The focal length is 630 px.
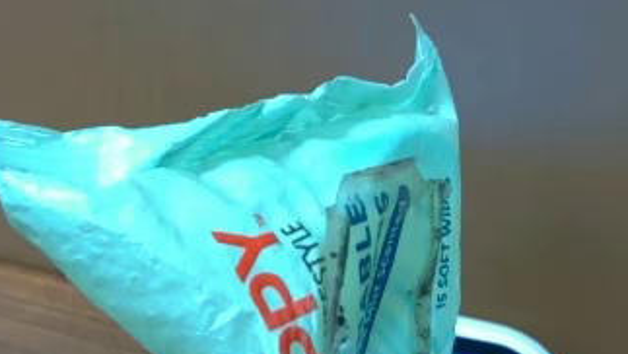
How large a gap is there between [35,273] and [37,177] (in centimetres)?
28.7

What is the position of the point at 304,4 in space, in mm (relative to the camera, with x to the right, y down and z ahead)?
(-3, -51, 188)

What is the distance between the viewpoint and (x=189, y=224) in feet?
0.25

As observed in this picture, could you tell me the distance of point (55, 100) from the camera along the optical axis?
246mm

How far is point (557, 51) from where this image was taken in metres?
0.17

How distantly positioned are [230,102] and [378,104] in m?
0.12

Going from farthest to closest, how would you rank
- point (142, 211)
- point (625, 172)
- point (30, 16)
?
point (30, 16)
point (625, 172)
point (142, 211)

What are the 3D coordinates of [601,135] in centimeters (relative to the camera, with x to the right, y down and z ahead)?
(8.4, -1.2, 18.3)

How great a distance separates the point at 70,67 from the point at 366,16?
4.54 inches

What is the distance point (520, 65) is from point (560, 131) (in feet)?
0.08

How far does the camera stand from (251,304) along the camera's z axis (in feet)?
0.24

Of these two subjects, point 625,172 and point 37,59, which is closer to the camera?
point 625,172

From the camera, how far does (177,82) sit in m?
0.22

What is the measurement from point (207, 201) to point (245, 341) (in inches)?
0.70

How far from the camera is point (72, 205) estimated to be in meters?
0.07

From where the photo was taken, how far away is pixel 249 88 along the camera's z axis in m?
0.21

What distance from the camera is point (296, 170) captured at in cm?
8.6

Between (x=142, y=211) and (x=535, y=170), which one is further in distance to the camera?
(x=535, y=170)

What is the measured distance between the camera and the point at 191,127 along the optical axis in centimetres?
8.6

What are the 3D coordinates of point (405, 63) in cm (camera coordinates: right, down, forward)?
(2.7, -3.4, 19.0)

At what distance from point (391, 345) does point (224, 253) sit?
35 mm

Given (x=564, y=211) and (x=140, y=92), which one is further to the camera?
(x=140, y=92)

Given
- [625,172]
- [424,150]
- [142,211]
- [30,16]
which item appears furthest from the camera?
[30,16]
